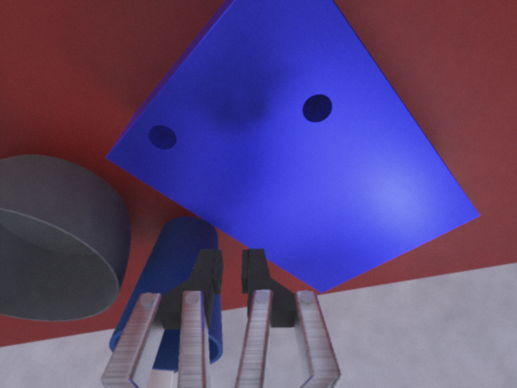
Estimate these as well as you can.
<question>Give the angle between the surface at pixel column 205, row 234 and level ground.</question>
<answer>84°</answer>
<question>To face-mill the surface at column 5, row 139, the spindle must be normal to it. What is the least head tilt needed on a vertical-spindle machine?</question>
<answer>0°</answer>
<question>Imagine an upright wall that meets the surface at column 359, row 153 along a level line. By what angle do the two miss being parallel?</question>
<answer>90°</answer>
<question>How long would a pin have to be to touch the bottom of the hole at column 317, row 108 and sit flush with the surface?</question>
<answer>21 mm</answer>
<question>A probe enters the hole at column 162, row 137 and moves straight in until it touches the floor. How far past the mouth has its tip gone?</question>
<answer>13 mm</answer>
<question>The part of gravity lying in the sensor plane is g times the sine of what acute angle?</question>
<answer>41°</answer>
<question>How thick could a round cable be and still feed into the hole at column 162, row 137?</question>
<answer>14 mm</answer>
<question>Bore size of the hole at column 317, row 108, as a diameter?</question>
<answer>15 mm</answer>
